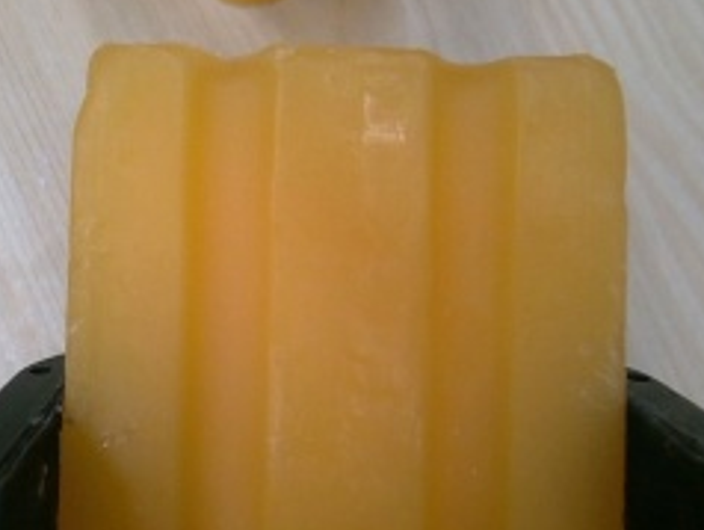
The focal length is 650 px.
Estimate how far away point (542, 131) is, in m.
0.077
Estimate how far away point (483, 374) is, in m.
0.076
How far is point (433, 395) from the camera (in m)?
0.075
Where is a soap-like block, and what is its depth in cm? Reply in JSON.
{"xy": [338, 510], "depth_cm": 7.4}
